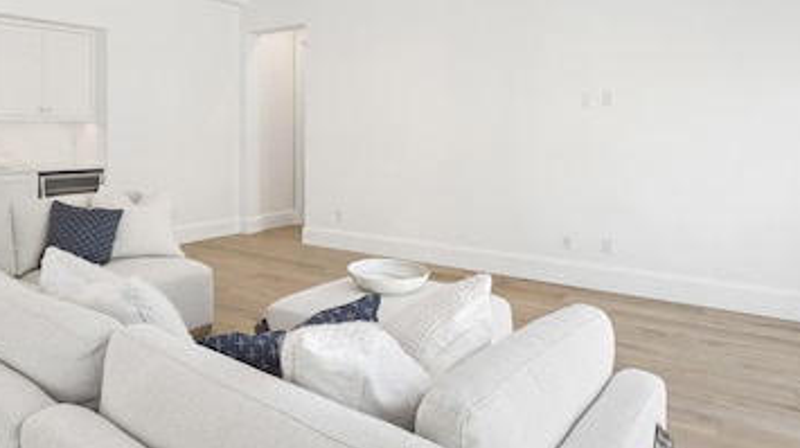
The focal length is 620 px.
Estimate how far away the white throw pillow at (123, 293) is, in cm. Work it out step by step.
Edge pixels: (38, 274), (188, 330)
True size ≈ 40.3 cm
Size in pixels = sqrt((188 - 38)^2 + (330 - 274)^2) = 160 px
Depth = focal length * true size / size in pixels = 620 * 40.3 / 160 = 156.2 cm
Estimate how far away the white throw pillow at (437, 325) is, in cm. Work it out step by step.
Edge pixels: (391, 337), (491, 277)
True size ≈ 25.7 cm
Size in pixels = sqrt((491 - 391)^2 + (337 - 277)^2) = 117 px
Depth = focal length * true size / size in pixels = 620 * 25.7 / 117 = 136.2 cm
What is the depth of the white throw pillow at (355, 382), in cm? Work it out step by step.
Edge pixels: (284, 336), (427, 391)
True size ≈ 27.3 cm
Size in pixels = sqrt((427 - 284)^2 + (391 - 336)^2) = 153 px
Depth = focal length * true size / size in pixels = 620 * 27.3 / 153 = 110.6 cm
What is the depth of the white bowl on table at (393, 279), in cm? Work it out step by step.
Edge pixels: (347, 275), (430, 275)
True size ≈ 35.6 cm
Size in pixels = 430 - 347 = 83 px
Depth = focal length * true size / size in pixels = 620 * 35.6 / 83 = 265.9 cm
